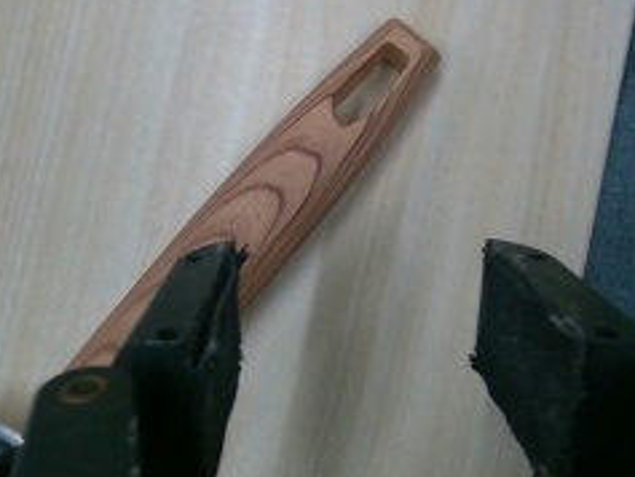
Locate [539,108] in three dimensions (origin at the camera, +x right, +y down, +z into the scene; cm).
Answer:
(5.5, -3.2, 14.5)

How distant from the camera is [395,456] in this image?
14.3 centimetres

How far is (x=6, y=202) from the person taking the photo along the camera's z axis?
15.6 centimetres

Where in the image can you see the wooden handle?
(309,156)

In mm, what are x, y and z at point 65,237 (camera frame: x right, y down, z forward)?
(-67, 0, 154)

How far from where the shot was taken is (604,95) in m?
0.144

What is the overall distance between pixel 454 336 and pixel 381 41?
0.245ft

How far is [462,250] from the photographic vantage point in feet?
0.476

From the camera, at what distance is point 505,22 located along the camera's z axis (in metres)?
0.147

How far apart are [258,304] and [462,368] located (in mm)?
53

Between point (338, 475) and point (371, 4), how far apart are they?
120 millimetres

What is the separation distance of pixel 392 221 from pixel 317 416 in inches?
2.07

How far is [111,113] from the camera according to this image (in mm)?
155

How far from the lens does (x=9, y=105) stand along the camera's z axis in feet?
0.518

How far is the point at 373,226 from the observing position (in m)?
0.147
